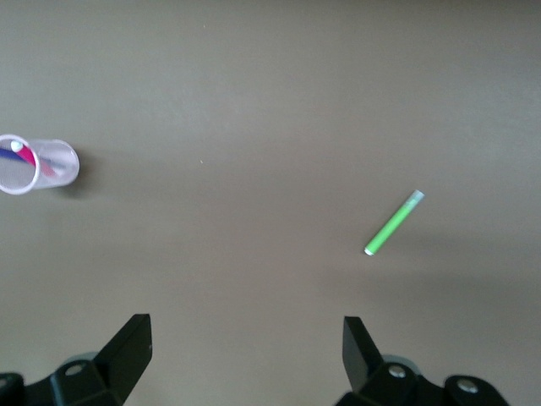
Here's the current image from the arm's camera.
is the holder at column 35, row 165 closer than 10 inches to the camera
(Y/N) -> N
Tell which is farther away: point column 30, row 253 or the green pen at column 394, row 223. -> That's point column 30, row 253.
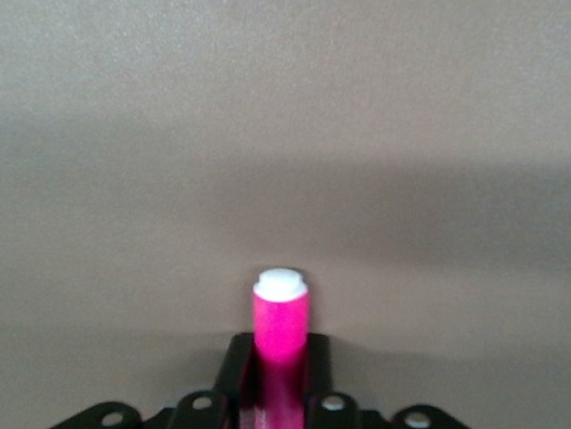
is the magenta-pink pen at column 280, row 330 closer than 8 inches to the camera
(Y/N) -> Y
